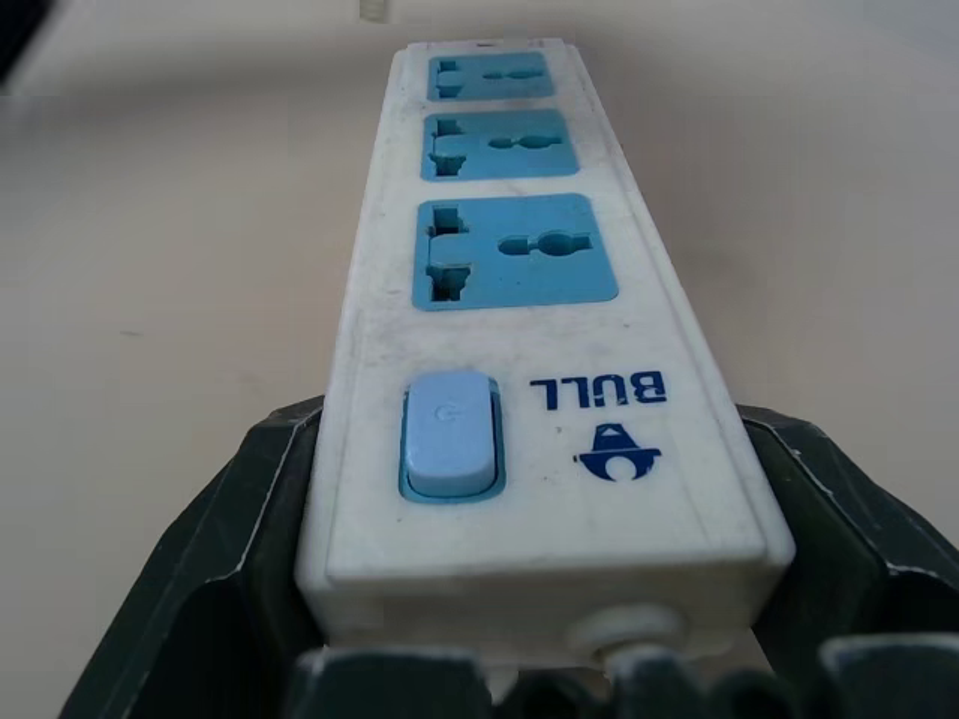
1. Planning a pinch grasp: is the pale blue switch narrower than the 3 centimetres finger gap?
yes
